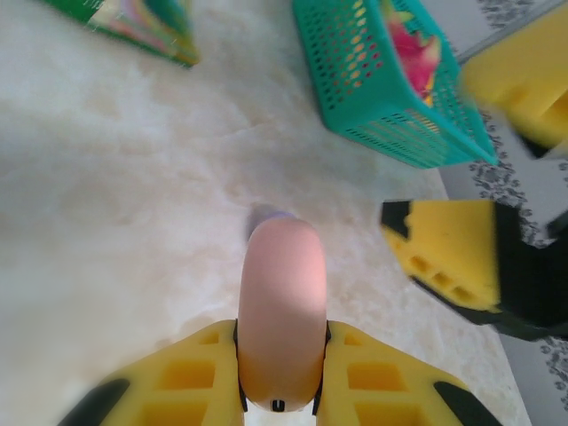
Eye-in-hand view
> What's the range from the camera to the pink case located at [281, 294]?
73 millimetres
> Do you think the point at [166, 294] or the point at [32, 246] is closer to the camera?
The point at [32, 246]
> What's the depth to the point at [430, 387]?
61 millimetres
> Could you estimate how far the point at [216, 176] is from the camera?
250 millimetres
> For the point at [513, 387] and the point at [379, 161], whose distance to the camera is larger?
The point at [513, 387]
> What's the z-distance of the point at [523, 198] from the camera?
647 millimetres
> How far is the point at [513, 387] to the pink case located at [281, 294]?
659 millimetres
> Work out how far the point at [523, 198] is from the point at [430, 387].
731 millimetres
